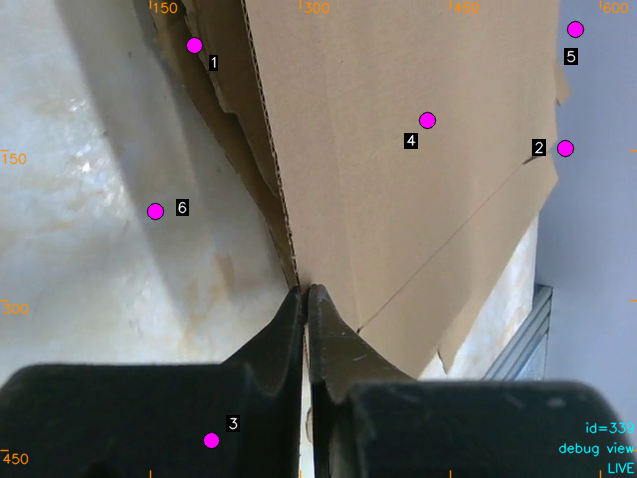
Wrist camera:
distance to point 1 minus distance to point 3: 12.6 cm
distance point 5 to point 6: 49.6 cm
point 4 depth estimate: 24.2 cm
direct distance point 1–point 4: 13.7 cm
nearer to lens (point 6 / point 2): Point 6
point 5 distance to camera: 46.0 cm
